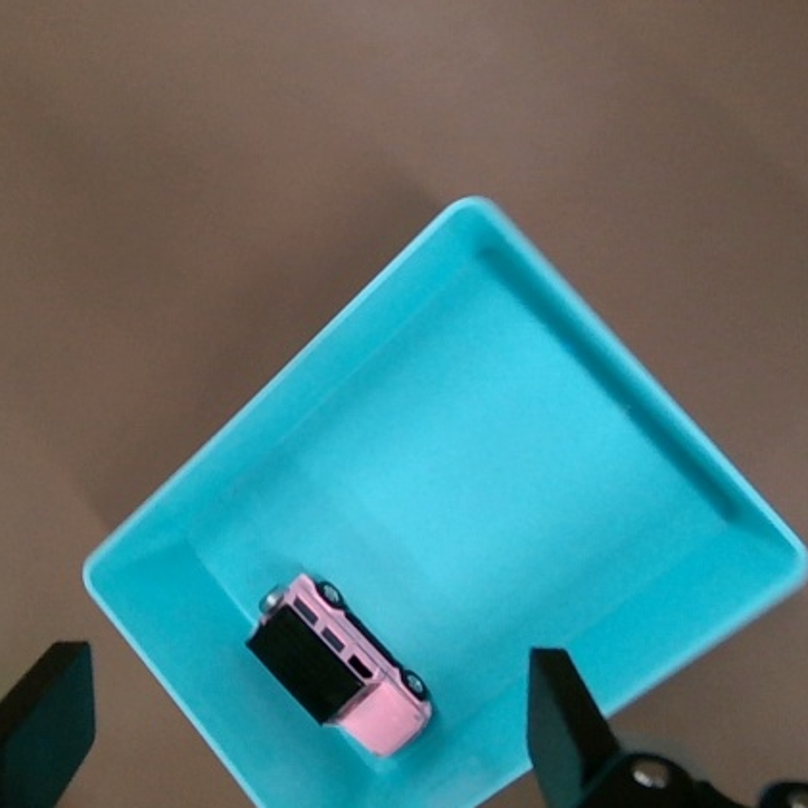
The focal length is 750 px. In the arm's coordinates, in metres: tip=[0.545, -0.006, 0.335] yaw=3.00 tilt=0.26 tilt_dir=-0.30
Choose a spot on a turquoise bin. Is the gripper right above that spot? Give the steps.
Turquoise bin: pixel (465, 457)
Going straight down, the gripper lands at: (472, 448)
Offset right in the image ≈ -0.005 m
Offset up in the image ≈ -0.006 m
Image right, in the arm's axes = (cos(yaw), sin(yaw)) = (cos(3.00), sin(3.00)) = (-0.990, 0.141)
Image up, in the arm's axes = (-sin(yaw), cos(yaw)) = (-0.141, -0.990)
Move = offset right × image right + offset up × image up = -0.005 × (-0.990, 0.141) + (-0.006) × (-0.141, -0.990) = (0.006, 0.005) m
New position = tip + move = (0.545, -0.006) + (0.006, 0.005) = (0.551, -0.001) m
Distance to move = √(0.006² + 0.005²) = 0.008 m
Lined up (within 0.02 m)? 0.008 < 0.02, so yes
